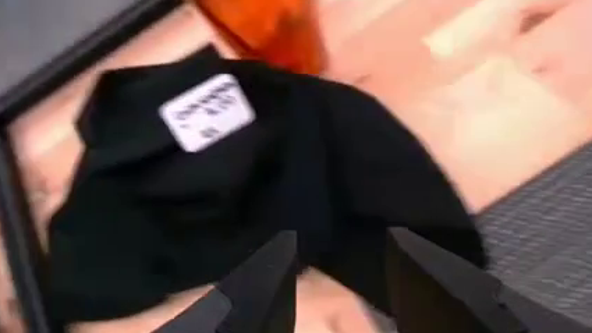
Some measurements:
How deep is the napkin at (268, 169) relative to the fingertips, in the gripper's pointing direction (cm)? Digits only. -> 17.1
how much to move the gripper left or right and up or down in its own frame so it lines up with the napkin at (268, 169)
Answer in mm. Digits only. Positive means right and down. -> -31, 39
